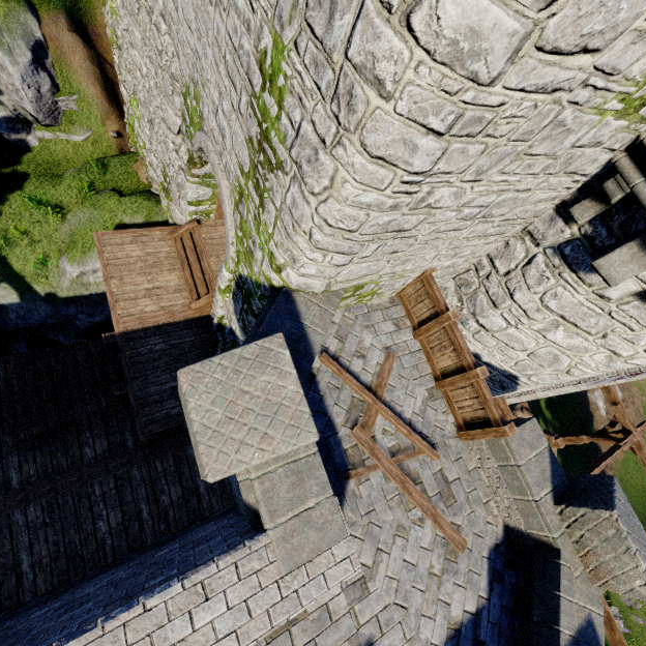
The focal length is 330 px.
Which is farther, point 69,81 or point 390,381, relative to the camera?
point 69,81

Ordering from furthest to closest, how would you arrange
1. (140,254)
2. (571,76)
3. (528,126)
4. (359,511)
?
(140,254), (359,511), (528,126), (571,76)

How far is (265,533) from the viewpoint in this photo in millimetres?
4138

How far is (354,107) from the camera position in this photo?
9.77 feet

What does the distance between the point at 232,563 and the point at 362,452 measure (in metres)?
2.82

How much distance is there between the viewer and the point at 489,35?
2.25 m

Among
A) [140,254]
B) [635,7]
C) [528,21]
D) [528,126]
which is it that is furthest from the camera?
[140,254]

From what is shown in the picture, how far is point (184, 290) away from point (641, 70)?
32.9 feet

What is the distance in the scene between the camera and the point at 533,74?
264 centimetres

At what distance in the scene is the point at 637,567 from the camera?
4.89 metres

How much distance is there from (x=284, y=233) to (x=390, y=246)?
1580 millimetres

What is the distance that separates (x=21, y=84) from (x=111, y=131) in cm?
231

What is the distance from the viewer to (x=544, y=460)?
6.14 meters

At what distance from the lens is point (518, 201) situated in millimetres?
5042

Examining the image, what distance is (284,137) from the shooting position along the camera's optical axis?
4.19m

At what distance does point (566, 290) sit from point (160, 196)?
11858mm

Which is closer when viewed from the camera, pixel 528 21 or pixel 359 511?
pixel 528 21

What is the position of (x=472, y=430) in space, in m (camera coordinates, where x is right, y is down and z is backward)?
(2.97, 2.13, -6.55)

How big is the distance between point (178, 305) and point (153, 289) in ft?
2.76

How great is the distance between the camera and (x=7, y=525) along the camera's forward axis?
8265 mm

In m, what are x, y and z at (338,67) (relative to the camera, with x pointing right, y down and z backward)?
(0.14, -2.32, -3.01)

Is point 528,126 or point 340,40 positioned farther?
point 528,126

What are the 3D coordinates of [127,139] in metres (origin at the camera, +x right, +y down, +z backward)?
(-6.93, -6.53, -11.82)
